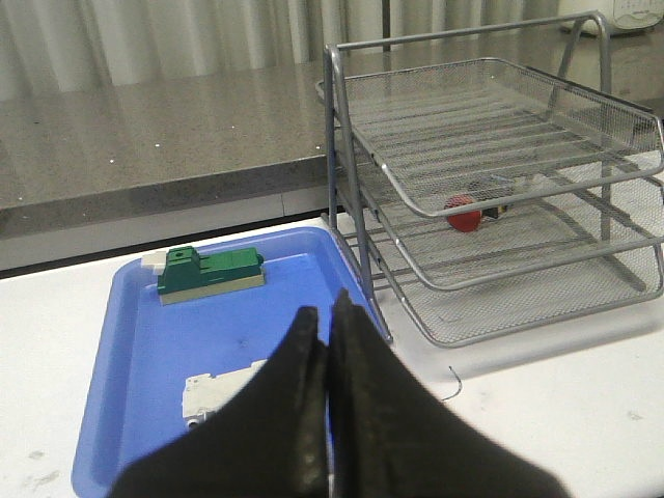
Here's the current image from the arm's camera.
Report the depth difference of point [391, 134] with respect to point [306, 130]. -0.222 m
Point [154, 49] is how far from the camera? 1.161 m
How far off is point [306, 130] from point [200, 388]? 0.481 m
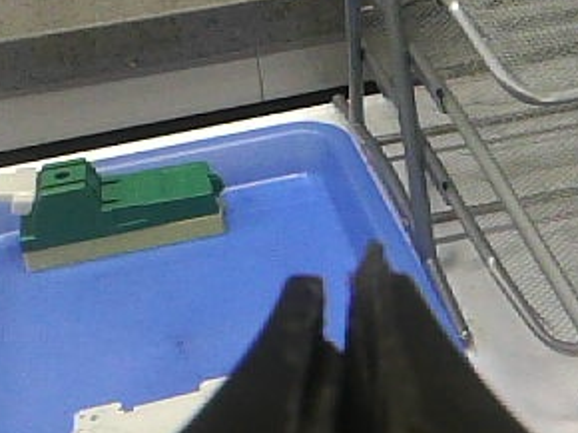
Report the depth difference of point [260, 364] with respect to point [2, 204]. -0.495 m
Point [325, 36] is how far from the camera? 0.713 m
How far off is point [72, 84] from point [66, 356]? 0.232 m
